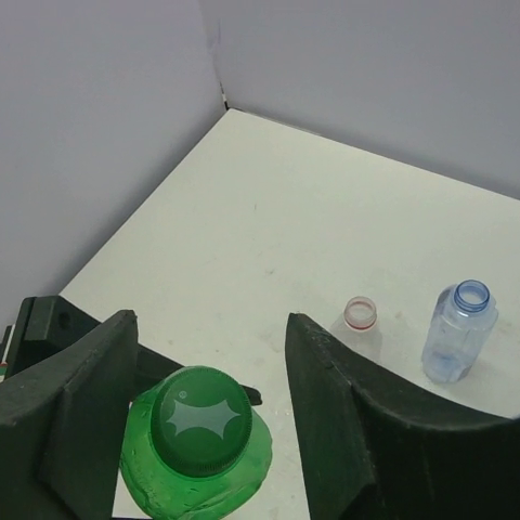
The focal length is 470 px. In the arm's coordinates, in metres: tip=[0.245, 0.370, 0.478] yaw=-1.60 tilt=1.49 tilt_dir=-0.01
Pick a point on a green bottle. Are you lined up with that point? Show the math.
Green bottle: at (197, 444)
Going straight down, the gripper lands at: (312, 511)
Offset right in the image ≈ -0.005 m
Offset up in the image ≈ -0.038 m, ignoring height (the point only appears above the landing spot because of the viewpoint)
Image right, in the arm's axes = (cos(yaw), sin(yaw)) = (cos(-1.60), sin(-1.60)) = (-0.029, -1.000)
Image up, in the arm's axes = (-sin(yaw), cos(yaw)) = (1.000, -0.029)
Move = offset right * image right + offset up * image up = -0.005 * (-0.029, -1.000) + (-0.038) * (1.000, -0.029) = (-0.038, 0.006) m
Target = tip + move = (0.245, 0.370) + (-0.038, 0.006) = (0.207, 0.376) m
Distance to move = sqrt((-0.038)^2 + 0.006^2) = 0.038 m
Lined up (within 0.02 m)? 0.038 >= 0.02, so no
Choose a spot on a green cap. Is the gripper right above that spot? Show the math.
Green cap: at (200, 408)
Going straight down, the gripper lands at: (312, 511)
Offset right in the image ≈ -0.003 m
Offset up in the image ≈ -0.028 m, ignoring height (the point only appears above the landing spot because of the viewpoint)
Image right, in the arm's axes = (cos(yaw), sin(yaw)) = (cos(-1.60), sin(-1.60)) = (-0.029, -1.000)
Image up, in the arm's axes = (-sin(yaw), cos(yaw)) = (1.000, -0.029)
Move = offset right * image right + offset up * image up = -0.003 * (-0.029, -1.000) + (-0.028) * (1.000, -0.029) = (-0.028, 0.004) m
Target = tip + move = (0.245, 0.370) + (-0.028, 0.004) = (0.217, 0.374) m
Distance to move = sqrt((-0.028)^2 + 0.004^2) = 0.028 m
Lined up (within 0.02 m)? 0.028 >= 0.02, so no
